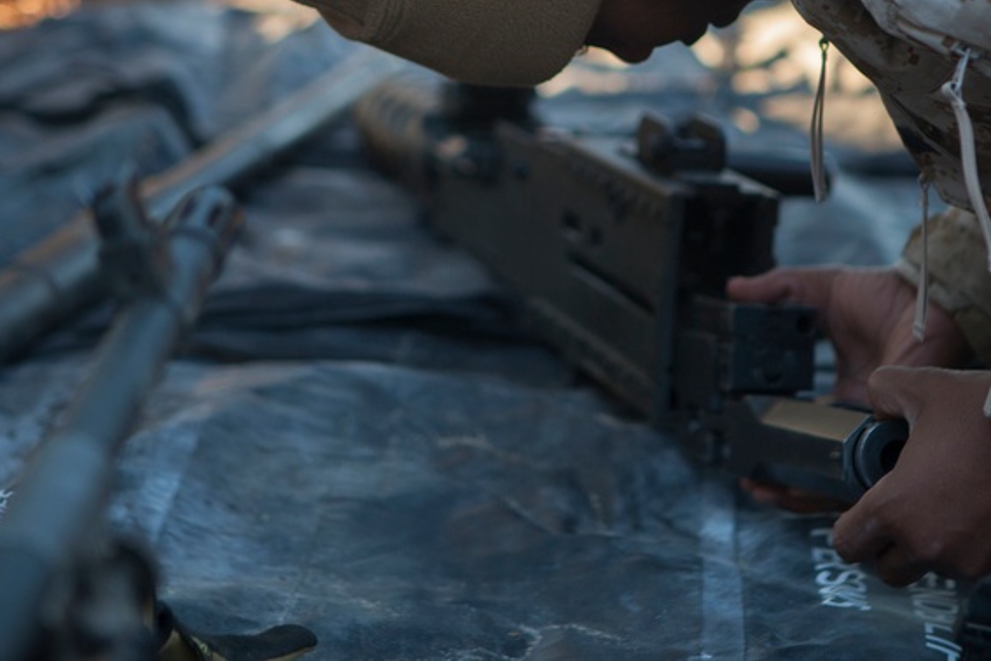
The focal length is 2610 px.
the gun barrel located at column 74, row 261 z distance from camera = 1.7 m
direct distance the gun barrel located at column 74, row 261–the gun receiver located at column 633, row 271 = 0.4 m
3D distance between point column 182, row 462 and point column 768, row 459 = 0.3 m
